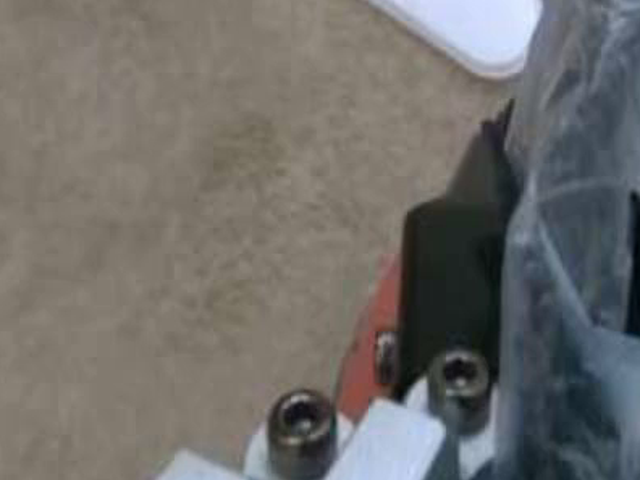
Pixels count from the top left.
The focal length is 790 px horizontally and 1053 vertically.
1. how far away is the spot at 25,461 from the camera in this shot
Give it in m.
approximately 0.417 m
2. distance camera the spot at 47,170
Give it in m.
approximately 0.471 m
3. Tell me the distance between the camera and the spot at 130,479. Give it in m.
approximately 0.419 m
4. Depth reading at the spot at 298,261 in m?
approximately 0.470 m
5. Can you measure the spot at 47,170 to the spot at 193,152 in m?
approximately 0.079 m
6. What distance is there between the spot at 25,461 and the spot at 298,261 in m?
approximately 0.159 m
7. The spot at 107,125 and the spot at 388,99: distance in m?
approximately 0.172 m
